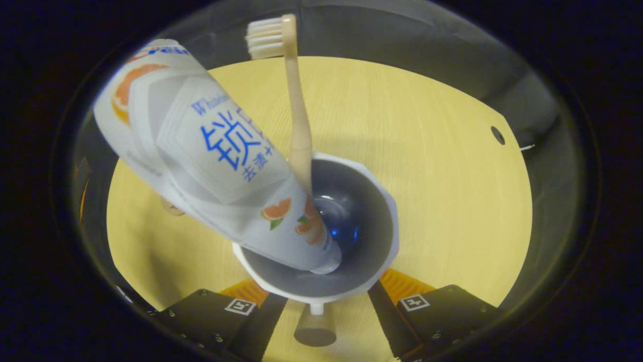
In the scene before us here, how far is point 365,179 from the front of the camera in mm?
81

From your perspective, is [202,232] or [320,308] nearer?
[320,308]

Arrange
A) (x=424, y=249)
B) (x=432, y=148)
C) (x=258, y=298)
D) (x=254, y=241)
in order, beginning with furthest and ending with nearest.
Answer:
1. (x=432, y=148)
2. (x=424, y=249)
3. (x=258, y=298)
4. (x=254, y=241)

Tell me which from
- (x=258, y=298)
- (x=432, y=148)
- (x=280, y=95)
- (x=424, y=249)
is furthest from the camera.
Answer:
(x=280, y=95)

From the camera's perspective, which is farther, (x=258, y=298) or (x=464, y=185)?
(x=464, y=185)

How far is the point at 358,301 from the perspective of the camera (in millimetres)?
135

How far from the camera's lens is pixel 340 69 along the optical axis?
0.868 ft

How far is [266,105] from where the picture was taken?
8.98 inches

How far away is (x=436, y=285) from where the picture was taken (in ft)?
0.43

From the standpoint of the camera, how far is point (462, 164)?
0.18m

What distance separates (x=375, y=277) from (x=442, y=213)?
159 millimetres

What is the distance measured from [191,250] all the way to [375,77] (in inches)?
17.09

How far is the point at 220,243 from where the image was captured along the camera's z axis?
158mm

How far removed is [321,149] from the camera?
197 mm

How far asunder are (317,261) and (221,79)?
0.44 meters

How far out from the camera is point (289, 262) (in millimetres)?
65

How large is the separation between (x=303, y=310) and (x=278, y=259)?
14.4cm

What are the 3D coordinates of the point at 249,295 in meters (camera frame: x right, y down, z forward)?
(-0.047, 0.082, 0.077)

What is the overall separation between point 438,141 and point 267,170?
24.9cm

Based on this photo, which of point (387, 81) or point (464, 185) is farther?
point (387, 81)

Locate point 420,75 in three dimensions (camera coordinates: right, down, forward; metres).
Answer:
(0.227, -0.285, 0.267)

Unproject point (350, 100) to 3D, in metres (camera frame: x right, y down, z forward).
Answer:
(0.042, -0.139, 0.227)

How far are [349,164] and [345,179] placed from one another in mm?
18
